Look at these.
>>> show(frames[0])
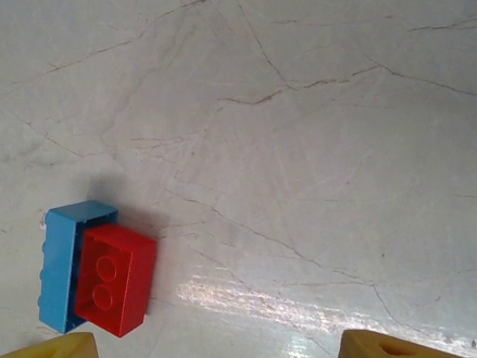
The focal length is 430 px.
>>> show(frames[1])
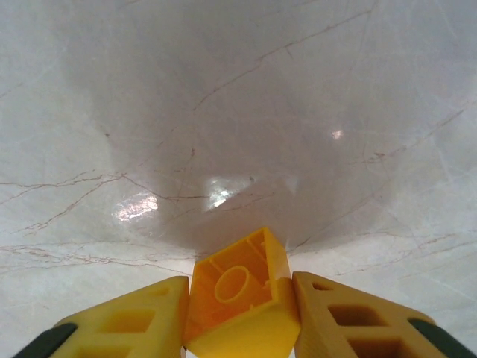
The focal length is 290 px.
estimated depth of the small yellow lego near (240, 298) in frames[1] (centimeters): 8
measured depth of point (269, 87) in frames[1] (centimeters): 8
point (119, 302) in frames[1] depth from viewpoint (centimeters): 7
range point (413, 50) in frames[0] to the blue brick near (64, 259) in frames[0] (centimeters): 18
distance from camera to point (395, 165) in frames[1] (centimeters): 9
